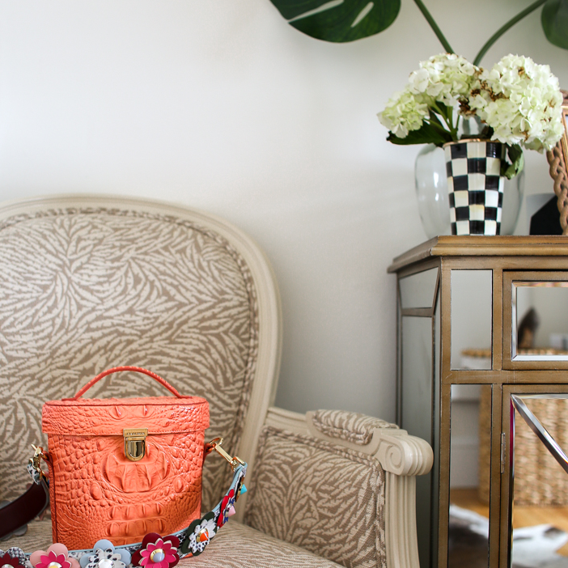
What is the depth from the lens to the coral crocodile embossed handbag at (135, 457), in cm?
89.3
